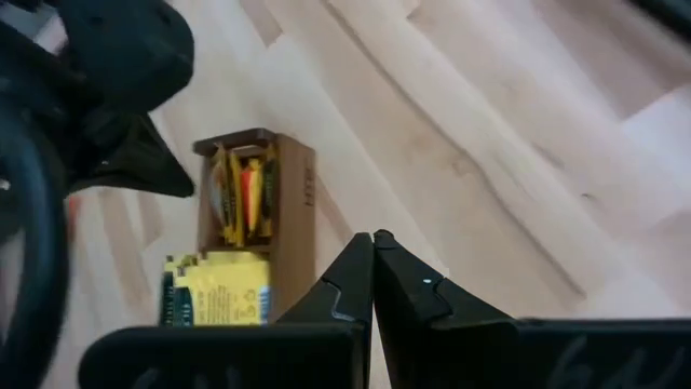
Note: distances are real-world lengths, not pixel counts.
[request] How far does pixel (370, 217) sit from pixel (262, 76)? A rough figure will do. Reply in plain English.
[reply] Close to 18 cm.
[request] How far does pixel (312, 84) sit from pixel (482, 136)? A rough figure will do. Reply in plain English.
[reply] Close to 15 cm.
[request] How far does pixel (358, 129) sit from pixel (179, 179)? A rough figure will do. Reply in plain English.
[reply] Close to 14 cm.
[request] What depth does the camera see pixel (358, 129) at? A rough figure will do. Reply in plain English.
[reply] Roughly 28 cm.
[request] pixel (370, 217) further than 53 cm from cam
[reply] Nope.
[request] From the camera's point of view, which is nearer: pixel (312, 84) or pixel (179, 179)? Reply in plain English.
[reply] I'd say pixel (179, 179).
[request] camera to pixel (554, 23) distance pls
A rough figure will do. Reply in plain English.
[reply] Somewhere near 23 cm.
